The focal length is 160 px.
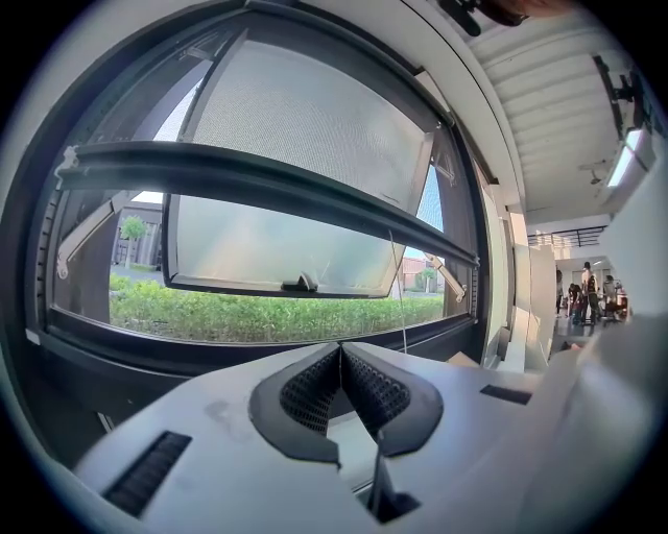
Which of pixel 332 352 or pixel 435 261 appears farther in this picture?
pixel 435 261

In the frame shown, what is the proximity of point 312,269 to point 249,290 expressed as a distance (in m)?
0.206

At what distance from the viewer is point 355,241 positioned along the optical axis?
1.835ft

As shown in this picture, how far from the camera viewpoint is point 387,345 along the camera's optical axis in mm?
184

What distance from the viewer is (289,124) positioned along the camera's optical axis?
13.50 inches

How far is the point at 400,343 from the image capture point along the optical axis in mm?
194

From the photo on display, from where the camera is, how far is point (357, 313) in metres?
1.319

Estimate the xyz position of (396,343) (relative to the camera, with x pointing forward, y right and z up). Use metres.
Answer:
(0.192, 0.079, -0.105)

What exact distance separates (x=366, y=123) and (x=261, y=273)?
607 millimetres

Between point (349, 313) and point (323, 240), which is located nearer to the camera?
point (323, 240)

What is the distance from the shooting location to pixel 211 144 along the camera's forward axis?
277 mm

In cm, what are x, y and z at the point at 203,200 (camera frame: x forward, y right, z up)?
(31.7, -34.6, 16.7)

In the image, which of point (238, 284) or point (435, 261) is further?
point (435, 261)

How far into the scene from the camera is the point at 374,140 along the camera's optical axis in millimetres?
459

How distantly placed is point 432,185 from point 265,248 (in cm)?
66.2

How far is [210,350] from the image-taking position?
0.323 ft

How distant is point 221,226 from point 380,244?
1.775ft

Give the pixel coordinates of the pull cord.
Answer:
(398, 282)
